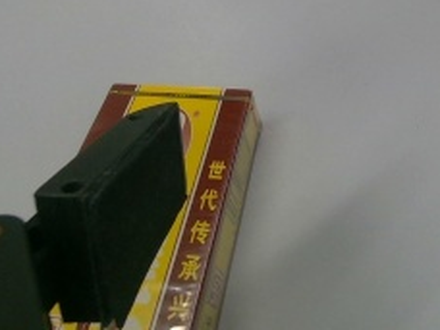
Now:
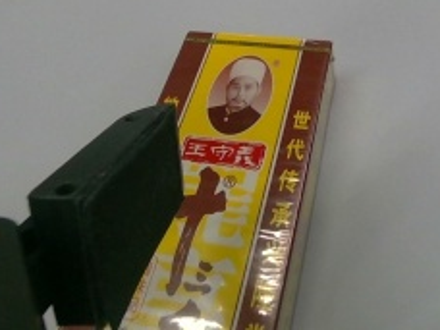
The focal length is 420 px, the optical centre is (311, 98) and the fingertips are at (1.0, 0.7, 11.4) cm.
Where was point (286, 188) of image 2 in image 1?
[197, 239]
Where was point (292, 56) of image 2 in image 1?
[212, 106]
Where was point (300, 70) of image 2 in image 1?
[218, 120]
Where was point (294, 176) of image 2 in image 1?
[205, 227]
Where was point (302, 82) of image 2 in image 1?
[219, 131]
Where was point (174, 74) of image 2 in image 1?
[95, 127]
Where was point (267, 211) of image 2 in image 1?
[176, 264]
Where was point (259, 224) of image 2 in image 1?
[168, 278]
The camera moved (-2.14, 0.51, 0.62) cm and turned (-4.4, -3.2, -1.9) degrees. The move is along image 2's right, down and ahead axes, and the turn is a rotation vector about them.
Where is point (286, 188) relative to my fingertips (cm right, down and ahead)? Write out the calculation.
In image 1: (197, 239)
Lens distortion: small
Corrected for the turn = (197, 239) rotated by (4.4, 3.2, 1.9) degrees = (220, 199)
Parallax in x = 220 − 286 = -66 px
Pixels from centre = 220 − 311 = -91 px
Depth = (focal length × move right − pixels from centre × move ahead) / parallax = (420 × (-2.14) − (-91) × 0.62) / (-66) = (-898.8 − (-56.42)) / (-66) = -842.38 / (-66) = 12.8 cm
Right of the camera = (x − centre x) × depth / focal length = (286 − 311) × 12.8 / 420 = -0.8 cm
Down from the camera = (y − centre y) × depth / focal length = (188 − 98) × 12.8 / 420 = 2.7 cm
Offset = (right, down, depth) − fingertips = (-0.8, 2.7, 12.8) − (1.0, 0.7, 11.4) = (-1.8, 2.0, 1.4) cm
If I closed now, would that point be between the fingertips? no
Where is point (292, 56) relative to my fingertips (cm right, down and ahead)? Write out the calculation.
In image 1: (212, 106)
Lens distortion: small
Corrected for the turn = (212, 106) rotated by (4.4, 3.2, 1.9) degrees = (237, 71)
Parallax in x = 237 − 292 = -55 px
Pixels from centre = 237 − 311 = -74 px
Depth = (focal length × move right − pixels from centre × move ahead) / parallax = (420 × (-2.14) − (-74) × 0.62) / (-55) = (-898.8 − (-45.88)) / (-55) = -852.92 / (-55) = 15.5 cm
Right of the camera = (x − centre x) × depth / focal length = (292 − 311) × 15.5 / 420 = -0.7 cm
Down from the camera = (y − centre y) × depth / focal length = (56 − 98) × 15.5 / 420 = -1.6 cm
Offset = (right, down, depth) − fingertips = (-0.7, -1.6, 15.5) − (1.0, 0.7, 11.4) = (-1.7, -2.3, 4.1) cm
If I closed now, would that point be between the fingertips? no
